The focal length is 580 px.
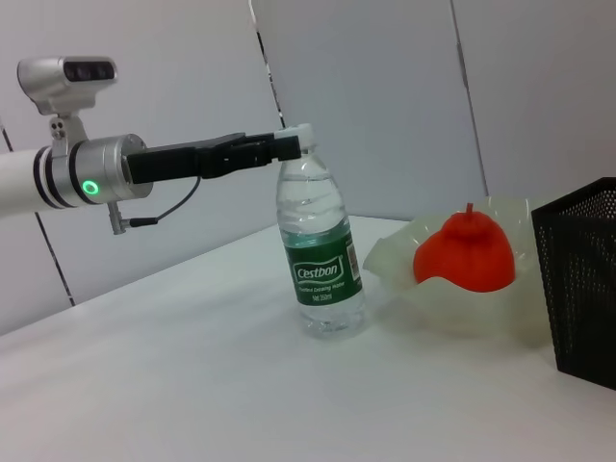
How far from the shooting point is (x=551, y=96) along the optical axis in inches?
22.08

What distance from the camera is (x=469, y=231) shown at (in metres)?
0.50

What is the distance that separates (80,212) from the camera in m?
0.85

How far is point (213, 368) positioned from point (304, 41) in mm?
524

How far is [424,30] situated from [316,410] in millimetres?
449

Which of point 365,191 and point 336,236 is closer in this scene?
point 336,236

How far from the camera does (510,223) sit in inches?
22.78

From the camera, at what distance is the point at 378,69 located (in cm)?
74.9

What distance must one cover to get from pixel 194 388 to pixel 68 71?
0.911 feet

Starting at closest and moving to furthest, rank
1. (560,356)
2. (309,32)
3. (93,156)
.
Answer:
1. (560,356)
2. (93,156)
3. (309,32)

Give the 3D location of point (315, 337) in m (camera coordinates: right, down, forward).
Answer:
(0.001, 0.097, 0.535)

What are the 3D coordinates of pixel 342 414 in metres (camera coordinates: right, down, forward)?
(0.019, 0.126, 0.404)

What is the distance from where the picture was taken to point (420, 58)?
68.3cm

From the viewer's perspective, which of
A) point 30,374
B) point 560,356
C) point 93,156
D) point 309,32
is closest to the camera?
point 560,356

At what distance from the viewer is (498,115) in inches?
24.43

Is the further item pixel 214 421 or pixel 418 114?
pixel 418 114

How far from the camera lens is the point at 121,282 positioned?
0.90m

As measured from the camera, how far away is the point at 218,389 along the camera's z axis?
0.49 metres

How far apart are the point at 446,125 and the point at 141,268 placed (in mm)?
510

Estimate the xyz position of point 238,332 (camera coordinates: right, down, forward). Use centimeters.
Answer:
(-7.7, 10.2, 59.1)

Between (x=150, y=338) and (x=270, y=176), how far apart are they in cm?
42.4

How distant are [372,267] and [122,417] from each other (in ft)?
0.81

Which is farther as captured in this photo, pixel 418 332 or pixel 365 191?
pixel 365 191
